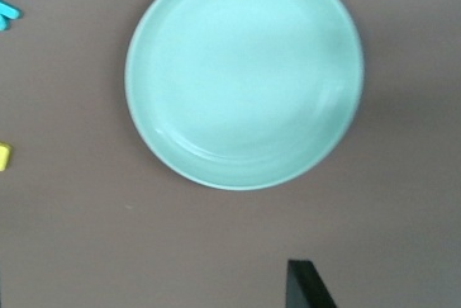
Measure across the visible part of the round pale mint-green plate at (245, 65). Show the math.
Actual span ≈ 19.9 cm
Edges: (126, 74), (362, 74)
Span in the image = 362 - 126 = 236 px
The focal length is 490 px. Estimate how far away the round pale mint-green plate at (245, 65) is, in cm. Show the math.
Distance from the camera = focal length × actual span / span in the image = 490 × 19.9 / 236 = 41.3 cm
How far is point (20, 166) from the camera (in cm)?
45.1
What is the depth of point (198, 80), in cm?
43.2
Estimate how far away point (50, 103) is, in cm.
43.8
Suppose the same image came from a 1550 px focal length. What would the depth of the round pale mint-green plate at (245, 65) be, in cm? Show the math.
Distance from the camera = focal length × actual span / span in the image = 1550 × 19.9 / 236 = 130.7 cm
